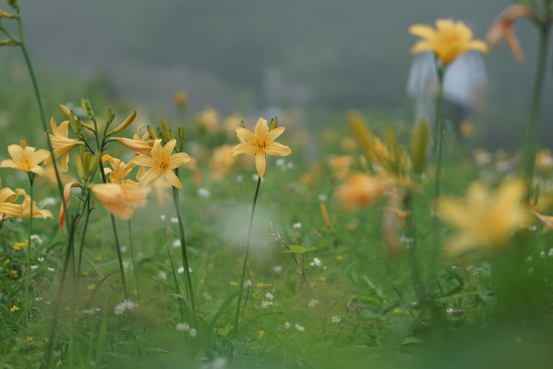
Q: What depth does the camera see the green leaf at (298, 249) at, in mm? Format: JSON
A: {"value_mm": 879}
Q: What depth does the camera see the thin curved stem at (247, 255) at, in mm? Format: JSON
A: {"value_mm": 829}
Q: What depth does the camera see the yellow daylily flower at (484, 216) at, in mm? Format: JSON
A: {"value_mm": 592}
Q: What depth does the camera see the surface at (47, 274) at, in mm? Format: JSON
A: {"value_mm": 1019}
Q: What depth does the camera see the surface at (26, 162) at, in mm? Format: JSON
A: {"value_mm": 851}
Q: What depth does the camera see the surface at (3, 199) at, in mm? Format: JSON
A: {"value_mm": 869}
Q: Tell me the distance between the camera and the surface at (399, 165). Use mm. Format: JSON
A: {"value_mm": 671}
